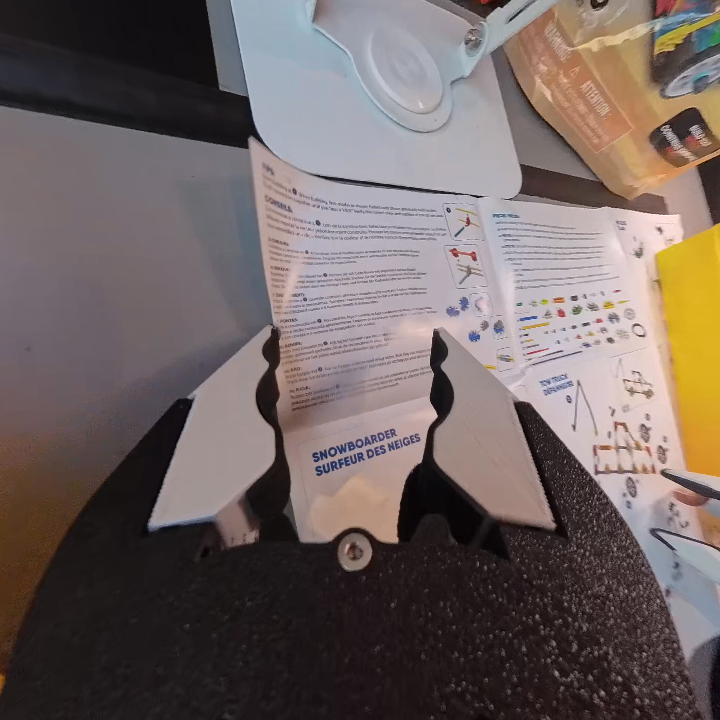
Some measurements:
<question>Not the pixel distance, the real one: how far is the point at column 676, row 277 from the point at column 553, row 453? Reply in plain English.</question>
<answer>Somewhere around 42.8 centimeters.</answer>
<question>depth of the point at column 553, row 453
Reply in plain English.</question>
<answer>Approximately 7.5 centimeters.</answer>
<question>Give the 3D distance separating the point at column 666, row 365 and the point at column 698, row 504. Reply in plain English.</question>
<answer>It's about 14.8 centimeters.</answer>
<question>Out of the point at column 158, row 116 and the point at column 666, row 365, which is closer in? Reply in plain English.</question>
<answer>the point at column 158, row 116</answer>
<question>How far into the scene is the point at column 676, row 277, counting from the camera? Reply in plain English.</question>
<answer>34.3 centimeters, roughly.</answer>
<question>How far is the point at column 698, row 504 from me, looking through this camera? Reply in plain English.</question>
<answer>25.9 centimeters from the camera.</answer>
